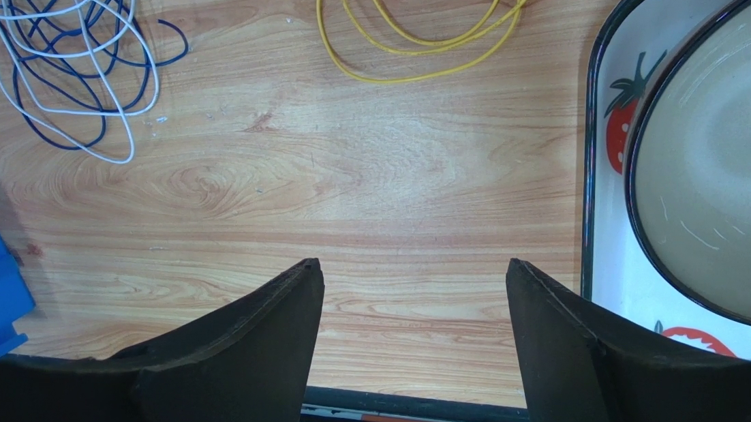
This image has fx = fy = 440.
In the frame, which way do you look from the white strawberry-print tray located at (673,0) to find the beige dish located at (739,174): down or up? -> down
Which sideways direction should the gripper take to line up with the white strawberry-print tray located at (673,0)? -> right
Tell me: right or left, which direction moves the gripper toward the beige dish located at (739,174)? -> right
